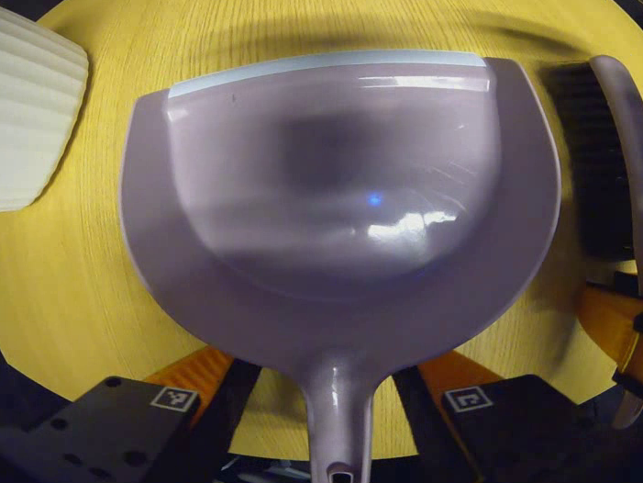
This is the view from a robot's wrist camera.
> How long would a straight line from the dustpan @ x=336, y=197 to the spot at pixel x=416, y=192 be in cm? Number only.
3.5
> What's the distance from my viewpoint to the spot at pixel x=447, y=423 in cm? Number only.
6.4
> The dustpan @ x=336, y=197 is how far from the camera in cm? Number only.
12.3
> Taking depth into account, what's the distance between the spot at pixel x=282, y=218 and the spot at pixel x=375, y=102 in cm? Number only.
7.1
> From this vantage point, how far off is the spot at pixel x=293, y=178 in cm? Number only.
12.3
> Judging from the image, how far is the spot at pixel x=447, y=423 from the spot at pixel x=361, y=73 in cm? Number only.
15.1
